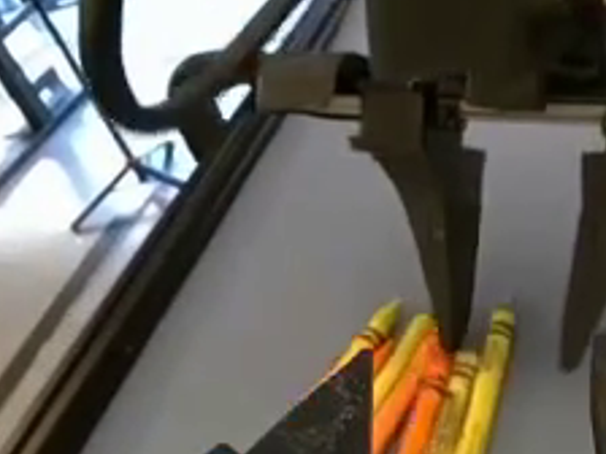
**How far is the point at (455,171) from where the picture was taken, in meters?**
~0.288 meters

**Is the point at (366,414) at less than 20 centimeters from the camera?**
yes

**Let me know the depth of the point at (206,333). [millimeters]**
~374 millimeters

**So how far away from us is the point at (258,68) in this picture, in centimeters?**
~29.5 centimeters

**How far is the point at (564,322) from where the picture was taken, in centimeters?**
~27.0 centimeters

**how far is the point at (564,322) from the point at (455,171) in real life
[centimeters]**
~6.1 centimeters

